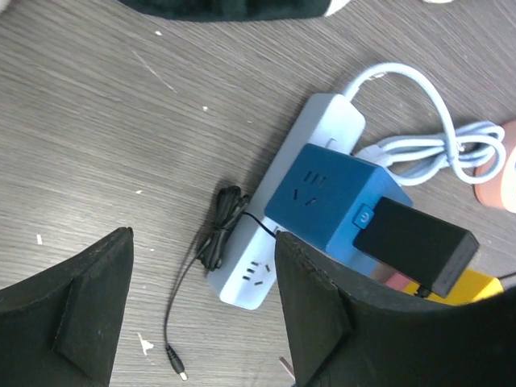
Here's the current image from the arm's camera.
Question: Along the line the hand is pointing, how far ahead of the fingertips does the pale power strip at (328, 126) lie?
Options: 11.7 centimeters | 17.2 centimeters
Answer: 11.7 centimeters

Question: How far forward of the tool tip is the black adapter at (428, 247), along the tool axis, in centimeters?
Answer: 0.9 centimeters

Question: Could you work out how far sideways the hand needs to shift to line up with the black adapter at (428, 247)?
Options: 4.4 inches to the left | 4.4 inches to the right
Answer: 4.4 inches to the right

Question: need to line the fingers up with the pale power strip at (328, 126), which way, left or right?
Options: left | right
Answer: right

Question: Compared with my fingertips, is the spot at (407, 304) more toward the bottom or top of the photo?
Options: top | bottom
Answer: bottom

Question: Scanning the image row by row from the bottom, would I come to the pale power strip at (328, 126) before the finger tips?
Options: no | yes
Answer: no

